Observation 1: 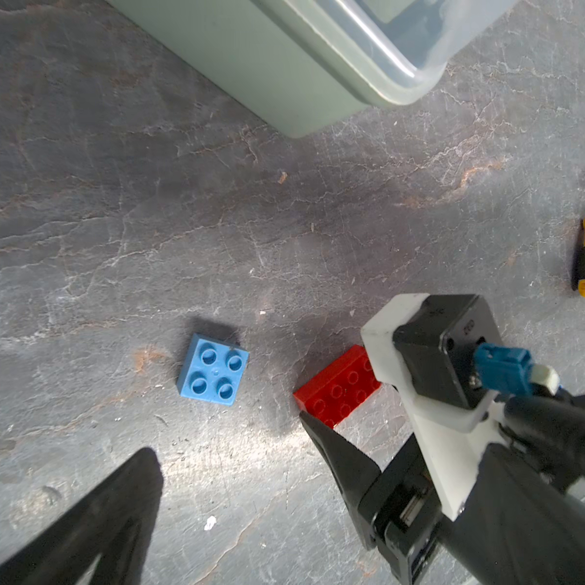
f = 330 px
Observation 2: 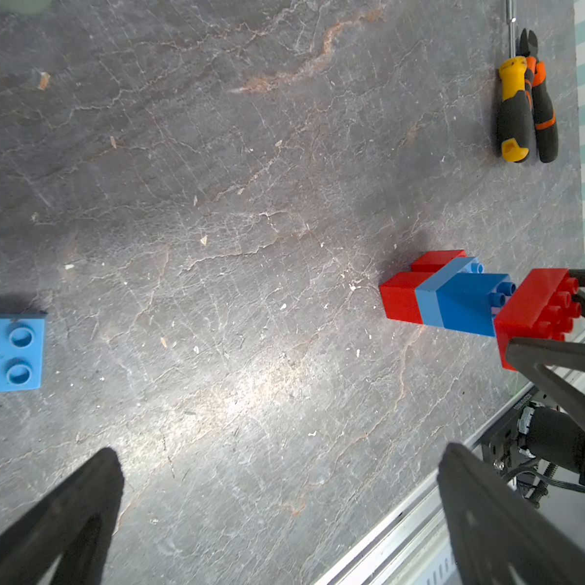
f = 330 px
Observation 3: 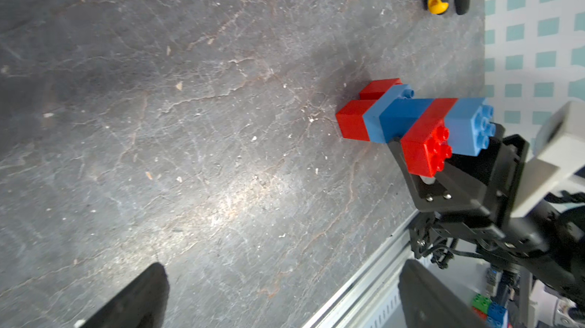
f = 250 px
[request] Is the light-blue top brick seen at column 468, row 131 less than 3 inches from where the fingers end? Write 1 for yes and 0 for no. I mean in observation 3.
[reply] 0
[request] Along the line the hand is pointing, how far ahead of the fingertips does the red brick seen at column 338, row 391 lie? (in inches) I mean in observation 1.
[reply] 4.6 inches
